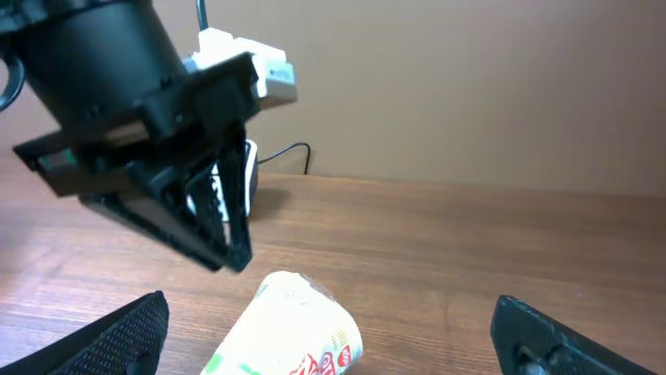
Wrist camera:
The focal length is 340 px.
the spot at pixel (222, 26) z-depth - 0.557 m.
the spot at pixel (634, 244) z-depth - 0.457 m.
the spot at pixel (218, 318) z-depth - 0.332 m.
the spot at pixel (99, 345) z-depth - 0.067 m.
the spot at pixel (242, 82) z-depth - 0.157 m.
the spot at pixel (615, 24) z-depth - 0.484 m.
